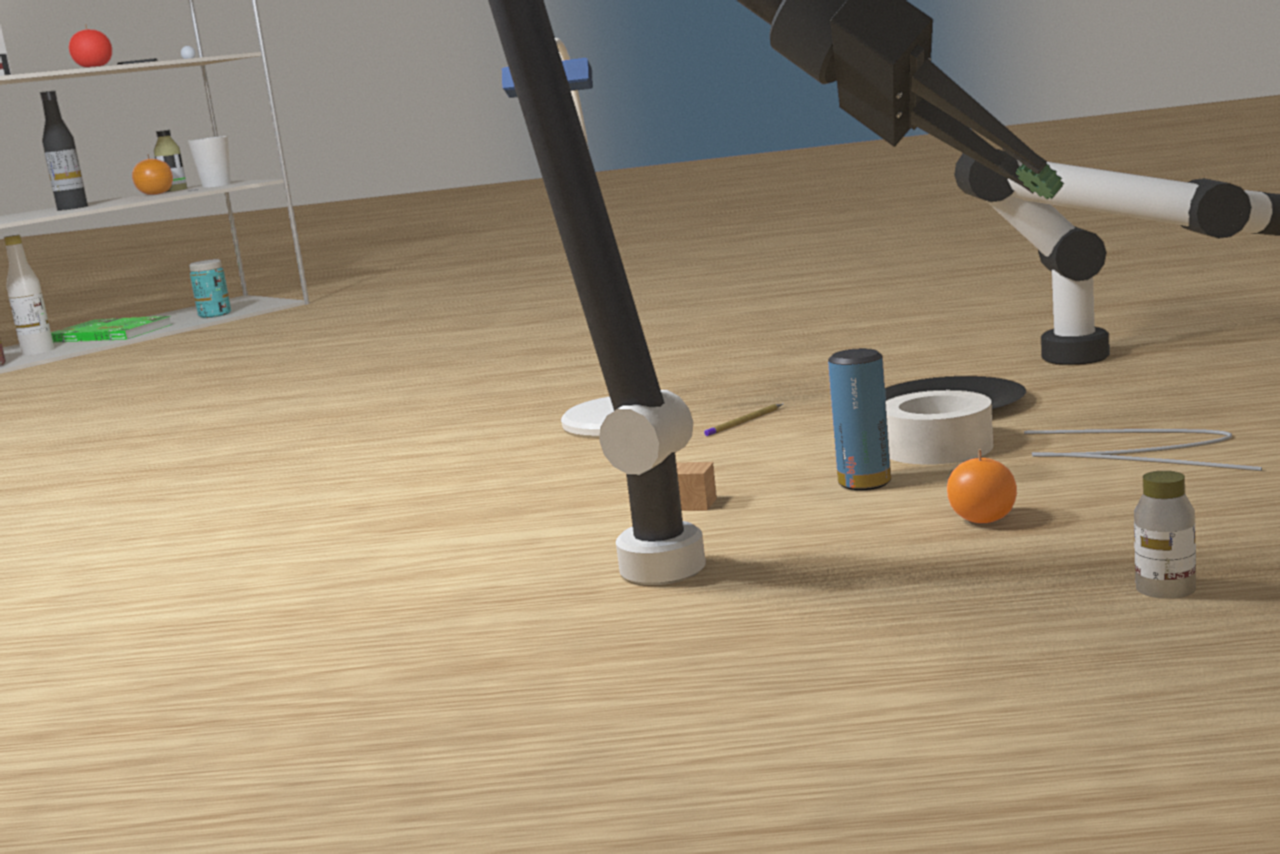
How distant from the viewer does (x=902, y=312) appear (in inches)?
87.50

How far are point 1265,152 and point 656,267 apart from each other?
6.092ft

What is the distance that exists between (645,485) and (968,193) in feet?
2.54

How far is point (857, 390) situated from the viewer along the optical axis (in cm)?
135.3

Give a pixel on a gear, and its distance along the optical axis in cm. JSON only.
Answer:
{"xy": [1041, 181], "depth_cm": 96.7}

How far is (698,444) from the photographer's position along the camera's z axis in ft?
5.29

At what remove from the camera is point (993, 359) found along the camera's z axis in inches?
72.85

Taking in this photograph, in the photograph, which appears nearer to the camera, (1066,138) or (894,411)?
(894,411)

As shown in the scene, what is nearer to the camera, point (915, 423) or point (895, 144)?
point (895, 144)

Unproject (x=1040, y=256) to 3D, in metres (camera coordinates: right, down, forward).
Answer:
(0.513, -0.218, 1.799)

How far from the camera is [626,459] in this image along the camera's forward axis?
3.875 ft

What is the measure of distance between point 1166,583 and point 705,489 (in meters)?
0.47

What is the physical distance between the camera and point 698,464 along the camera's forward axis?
140.0 centimetres

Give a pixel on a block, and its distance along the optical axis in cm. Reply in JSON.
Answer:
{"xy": [696, 485], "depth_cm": 137.5}

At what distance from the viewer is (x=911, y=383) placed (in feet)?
5.66

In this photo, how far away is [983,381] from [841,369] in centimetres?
40.9

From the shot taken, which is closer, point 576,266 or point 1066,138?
point 576,266

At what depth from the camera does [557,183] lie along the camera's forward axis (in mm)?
1150

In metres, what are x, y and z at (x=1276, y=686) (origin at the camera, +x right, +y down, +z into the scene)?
(0.410, 0.167, 0.905)
